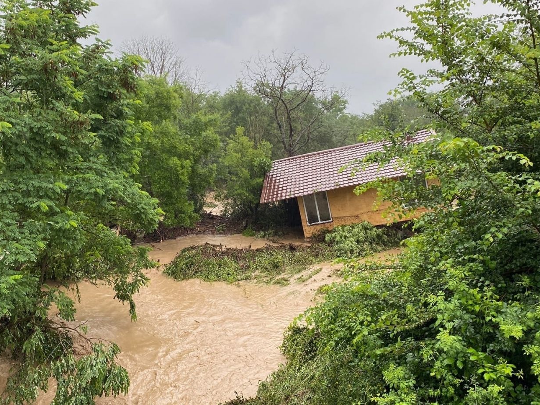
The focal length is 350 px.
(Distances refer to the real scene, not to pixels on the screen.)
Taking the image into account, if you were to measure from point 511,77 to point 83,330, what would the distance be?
24.9ft

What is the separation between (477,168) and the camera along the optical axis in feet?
10.6

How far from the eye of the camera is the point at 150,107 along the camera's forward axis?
1529 centimetres

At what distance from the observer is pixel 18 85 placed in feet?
18.2

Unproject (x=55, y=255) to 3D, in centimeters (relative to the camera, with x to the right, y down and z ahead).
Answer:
(-455, 112, 698)

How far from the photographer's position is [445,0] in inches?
159

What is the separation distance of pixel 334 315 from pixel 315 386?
40.2 inches

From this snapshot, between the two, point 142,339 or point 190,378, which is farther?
point 142,339

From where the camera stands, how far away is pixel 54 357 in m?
6.21

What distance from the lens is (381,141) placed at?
15.0 ft

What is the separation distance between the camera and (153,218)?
727 centimetres

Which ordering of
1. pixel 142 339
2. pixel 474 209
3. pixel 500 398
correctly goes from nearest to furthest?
pixel 500 398 → pixel 474 209 → pixel 142 339

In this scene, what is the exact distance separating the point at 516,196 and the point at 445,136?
794 millimetres

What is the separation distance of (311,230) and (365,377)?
10756 millimetres

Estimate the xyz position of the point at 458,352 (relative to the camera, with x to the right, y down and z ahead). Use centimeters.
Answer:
(161, 130, 312)

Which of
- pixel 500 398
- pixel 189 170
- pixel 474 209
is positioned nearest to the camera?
pixel 500 398

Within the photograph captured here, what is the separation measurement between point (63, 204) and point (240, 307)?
521cm

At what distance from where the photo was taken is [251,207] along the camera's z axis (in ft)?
60.7

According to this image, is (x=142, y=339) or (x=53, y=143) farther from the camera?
(x=142, y=339)

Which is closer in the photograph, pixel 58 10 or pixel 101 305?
pixel 58 10

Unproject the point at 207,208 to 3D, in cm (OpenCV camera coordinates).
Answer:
(-482, 48, 2608)

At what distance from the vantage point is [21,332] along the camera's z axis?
248 inches

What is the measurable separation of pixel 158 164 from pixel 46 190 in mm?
10372
